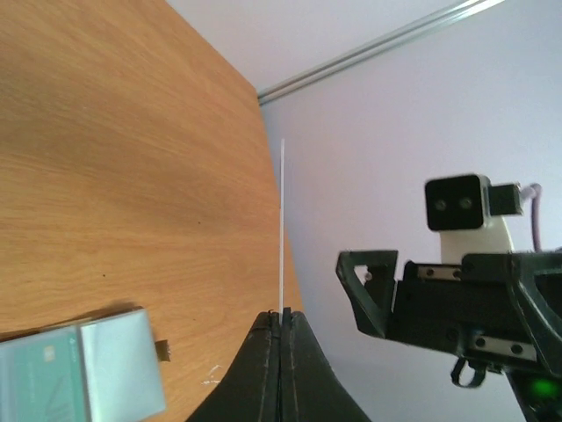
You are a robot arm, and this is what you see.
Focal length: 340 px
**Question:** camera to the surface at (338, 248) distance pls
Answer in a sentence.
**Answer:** It's about 0.811 m away.

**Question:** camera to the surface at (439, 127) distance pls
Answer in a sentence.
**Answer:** It's about 0.764 m away.

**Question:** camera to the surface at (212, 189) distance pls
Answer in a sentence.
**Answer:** It's about 0.571 m away.

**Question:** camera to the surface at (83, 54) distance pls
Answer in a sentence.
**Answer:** It's about 0.394 m away.

